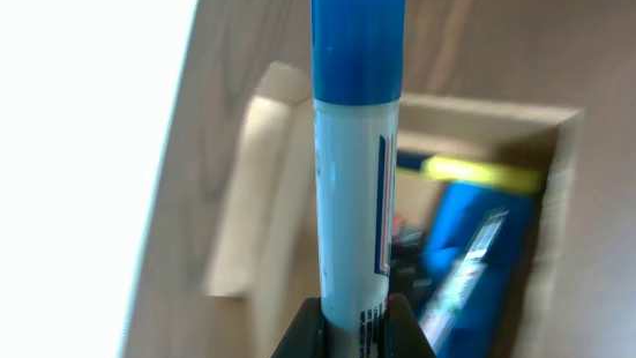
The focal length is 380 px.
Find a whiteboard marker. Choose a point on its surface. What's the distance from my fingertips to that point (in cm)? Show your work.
Where the fingertips would meet: pixel (343, 318), depth: about 9.5 cm
Whiteboard marker: pixel (358, 4), depth: about 5.6 cm
Forward = object depth - fingertip depth = 5.6 - 9.5 = -3.9 cm
Right of the fingertips: about 0.3 cm
Down from the fingertips: about -6.1 cm
Distance = sqrt(forward^2 + right^2 + down^2) = sqrt((-3.9)^2 + 0.3^2 + (-6.1)^2) = 7.2 cm
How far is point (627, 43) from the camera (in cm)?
24.3
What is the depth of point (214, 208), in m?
0.41
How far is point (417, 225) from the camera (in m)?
0.30
